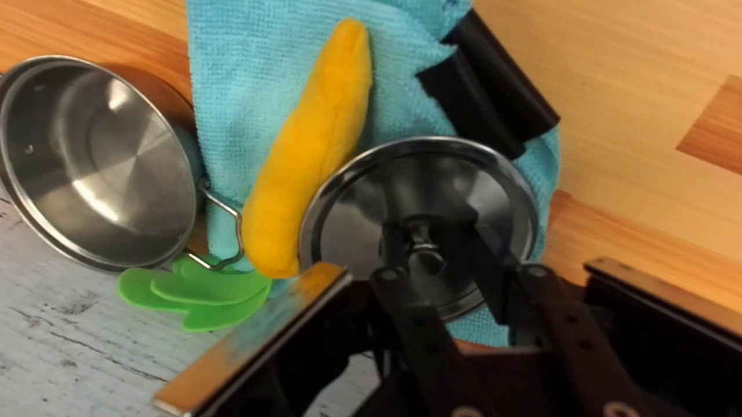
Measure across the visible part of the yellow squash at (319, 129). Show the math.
Actual size ≈ 10.0 cm
Edges: (257, 270), (365, 29)
Apparent size = √((365 − 257)² + (270 − 29)²) = 264 px
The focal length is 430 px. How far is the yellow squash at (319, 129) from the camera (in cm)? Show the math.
Distance from the camera = focal length × actual size ÷ apparent size = 430 × 10.0 ÷ 264 = 16.3 cm
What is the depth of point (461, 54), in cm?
14.3
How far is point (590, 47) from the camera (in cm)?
15.3
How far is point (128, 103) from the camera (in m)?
0.194
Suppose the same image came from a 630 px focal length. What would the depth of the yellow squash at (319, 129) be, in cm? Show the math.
Distance from the camera = focal length × actual size ÷ apparent size = 630 × 10.0 ÷ 264 = 23.9 cm
